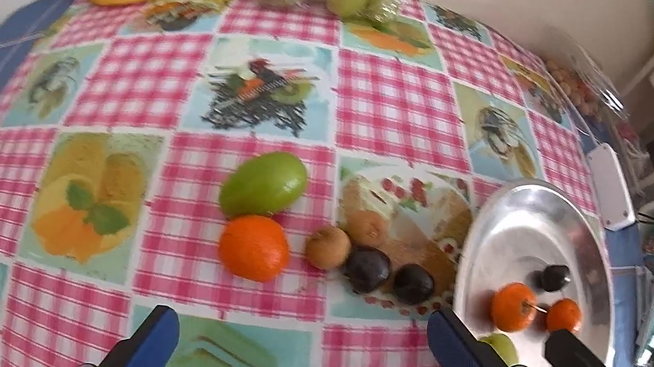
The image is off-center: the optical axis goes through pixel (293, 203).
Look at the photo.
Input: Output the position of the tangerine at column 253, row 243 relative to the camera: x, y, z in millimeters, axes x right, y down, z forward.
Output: (-25, 12, 154)
